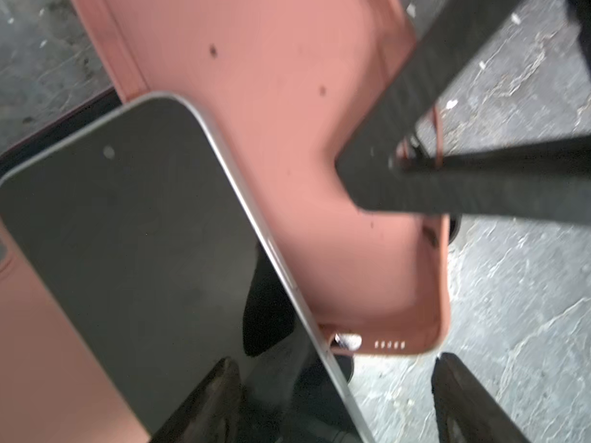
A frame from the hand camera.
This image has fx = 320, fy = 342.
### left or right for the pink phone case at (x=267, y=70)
Left.

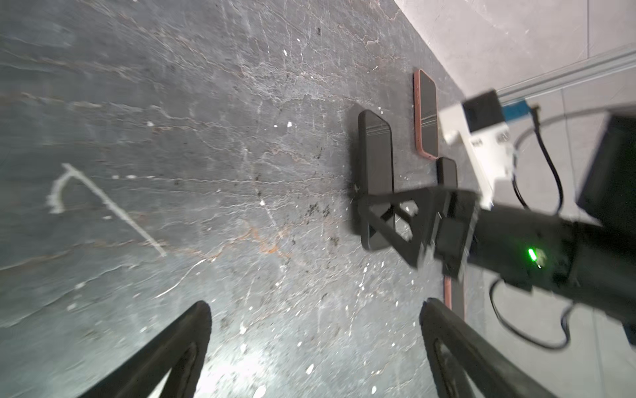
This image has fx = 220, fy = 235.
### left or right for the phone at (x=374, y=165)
Right.

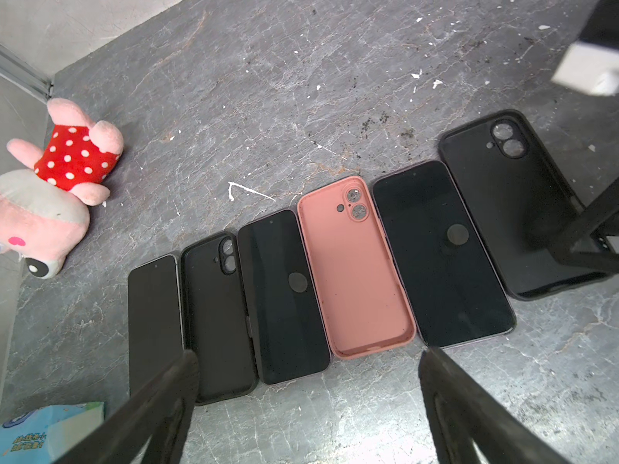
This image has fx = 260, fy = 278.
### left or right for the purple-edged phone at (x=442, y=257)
Right.

